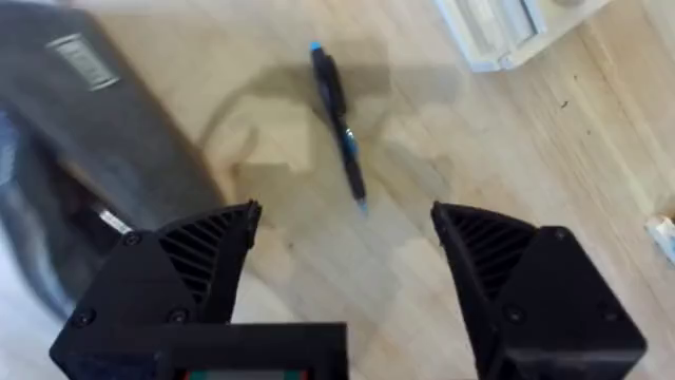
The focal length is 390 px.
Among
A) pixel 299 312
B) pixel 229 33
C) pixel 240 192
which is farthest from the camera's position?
pixel 299 312

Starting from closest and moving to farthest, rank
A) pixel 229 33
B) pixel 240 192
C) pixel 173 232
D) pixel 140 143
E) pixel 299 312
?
pixel 173 232
pixel 140 143
pixel 229 33
pixel 240 192
pixel 299 312

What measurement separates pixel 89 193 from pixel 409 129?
0.255m

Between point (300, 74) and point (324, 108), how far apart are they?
0.109 ft

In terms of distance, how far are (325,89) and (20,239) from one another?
22.3 cm

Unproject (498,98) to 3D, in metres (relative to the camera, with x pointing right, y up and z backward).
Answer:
(0.138, 0.076, -0.342)

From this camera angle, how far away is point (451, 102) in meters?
0.336

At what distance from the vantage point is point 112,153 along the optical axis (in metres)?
0.230

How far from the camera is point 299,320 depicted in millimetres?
362

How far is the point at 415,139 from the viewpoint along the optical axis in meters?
0.339

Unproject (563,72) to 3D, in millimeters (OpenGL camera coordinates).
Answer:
(199, 101, -346)

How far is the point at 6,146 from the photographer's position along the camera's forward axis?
8.66 inches

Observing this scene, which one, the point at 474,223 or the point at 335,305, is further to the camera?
the point at 335,305

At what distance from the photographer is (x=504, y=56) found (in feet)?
0.966

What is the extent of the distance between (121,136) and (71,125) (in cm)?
2.9

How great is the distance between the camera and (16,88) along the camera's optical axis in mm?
207

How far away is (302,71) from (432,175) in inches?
5.77

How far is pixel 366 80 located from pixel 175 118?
15.7 centimetres

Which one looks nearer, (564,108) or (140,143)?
(140,143)

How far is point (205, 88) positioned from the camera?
0.999 feet

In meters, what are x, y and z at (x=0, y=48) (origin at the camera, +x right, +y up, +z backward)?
(-0.190, 0.076, -0.215)

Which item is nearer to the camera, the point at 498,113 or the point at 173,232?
the point at 173,232

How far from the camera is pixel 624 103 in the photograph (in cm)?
36.2
